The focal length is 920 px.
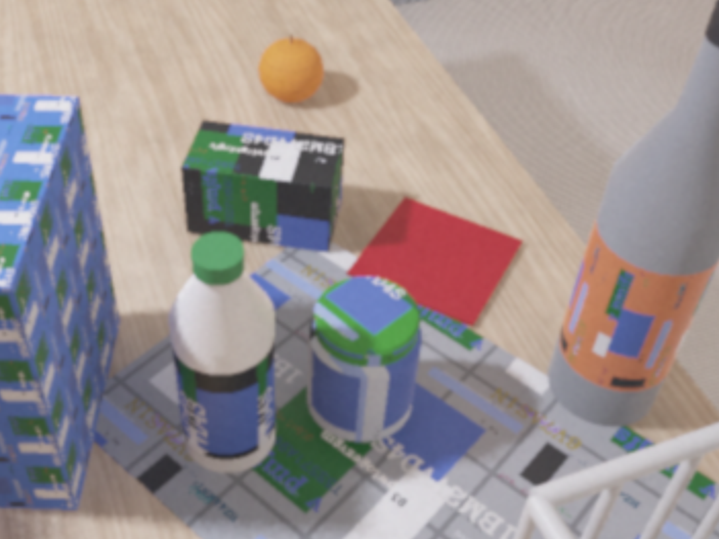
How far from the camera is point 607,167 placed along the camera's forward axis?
6.719 ft

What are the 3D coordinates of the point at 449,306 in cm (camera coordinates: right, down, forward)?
(7.0, 2.9, 72.0)

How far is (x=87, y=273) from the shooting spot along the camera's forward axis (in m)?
0.583

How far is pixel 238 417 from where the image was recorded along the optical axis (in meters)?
0.564

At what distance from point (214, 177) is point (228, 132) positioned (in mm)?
52

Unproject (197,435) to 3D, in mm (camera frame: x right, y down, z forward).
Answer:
(-104, 106, 583)

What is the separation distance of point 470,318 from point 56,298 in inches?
12.85

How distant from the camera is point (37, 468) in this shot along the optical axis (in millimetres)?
545

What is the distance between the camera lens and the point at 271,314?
0.540 meters

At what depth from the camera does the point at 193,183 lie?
2.377 ft

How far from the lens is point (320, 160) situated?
2.393ft

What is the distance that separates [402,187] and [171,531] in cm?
38.2

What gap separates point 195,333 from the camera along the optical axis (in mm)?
517

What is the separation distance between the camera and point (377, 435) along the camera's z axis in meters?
0.621

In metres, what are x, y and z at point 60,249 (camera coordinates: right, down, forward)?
(-0.172, -0.012, 0.517)
